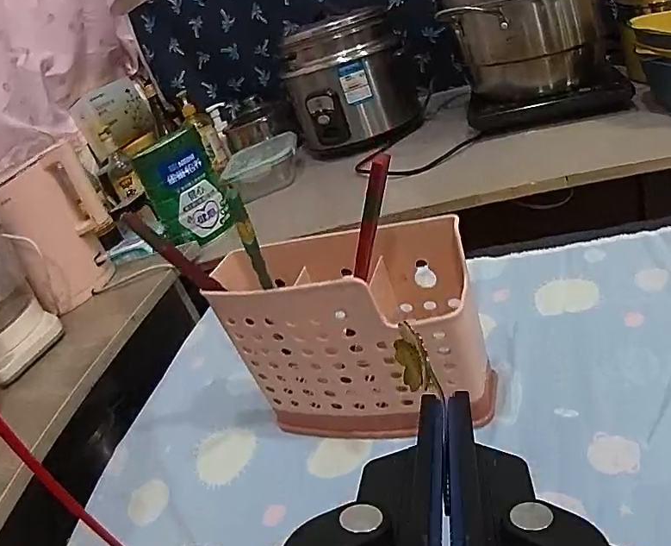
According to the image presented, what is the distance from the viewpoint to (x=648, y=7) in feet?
2.463

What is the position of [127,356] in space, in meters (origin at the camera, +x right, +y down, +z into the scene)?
(-0.344, 0.131, 0.817)

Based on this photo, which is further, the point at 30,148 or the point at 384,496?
the point at 30,148

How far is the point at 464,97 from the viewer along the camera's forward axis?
112.4 cm

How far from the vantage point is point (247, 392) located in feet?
1.667

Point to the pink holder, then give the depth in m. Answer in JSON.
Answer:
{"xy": [350, 339], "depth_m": 0.355}

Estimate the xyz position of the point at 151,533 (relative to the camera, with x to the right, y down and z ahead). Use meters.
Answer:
(-0.163, 0.210, 0.390)

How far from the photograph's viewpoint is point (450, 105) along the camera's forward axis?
43.47 inches

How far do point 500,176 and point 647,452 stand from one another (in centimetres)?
47.3

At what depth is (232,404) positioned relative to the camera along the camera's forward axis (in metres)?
0.500

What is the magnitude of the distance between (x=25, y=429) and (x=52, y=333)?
208 mm

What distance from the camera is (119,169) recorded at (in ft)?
3.631

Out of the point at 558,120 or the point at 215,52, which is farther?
the point at 215,52

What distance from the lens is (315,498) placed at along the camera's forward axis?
36.8 cm

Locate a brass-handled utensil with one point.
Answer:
[414, 360]

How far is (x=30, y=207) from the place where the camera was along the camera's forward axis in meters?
0.748

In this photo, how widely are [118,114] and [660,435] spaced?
1.325 metres

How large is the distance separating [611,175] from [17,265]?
2.966 ft

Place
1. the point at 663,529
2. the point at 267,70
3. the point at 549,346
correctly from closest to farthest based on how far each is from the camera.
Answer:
the point at 663,529, the point at 549,346, the point at 267,70
